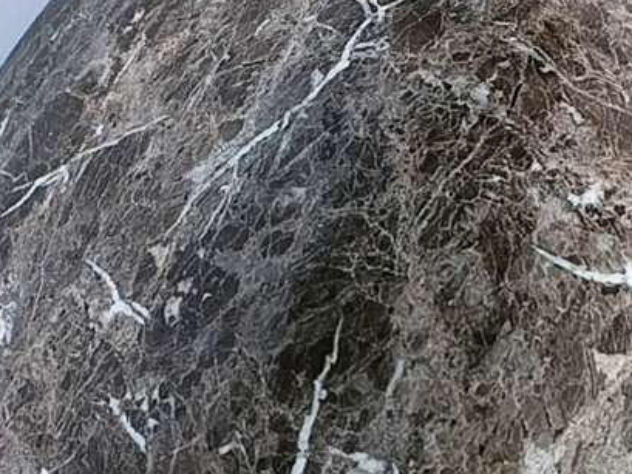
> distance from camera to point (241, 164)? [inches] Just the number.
11.9
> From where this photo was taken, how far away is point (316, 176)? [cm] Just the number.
28.1
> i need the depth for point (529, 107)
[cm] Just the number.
25.2
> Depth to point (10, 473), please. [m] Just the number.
0.296
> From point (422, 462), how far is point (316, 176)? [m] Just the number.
0.154
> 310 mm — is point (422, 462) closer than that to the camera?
Yes
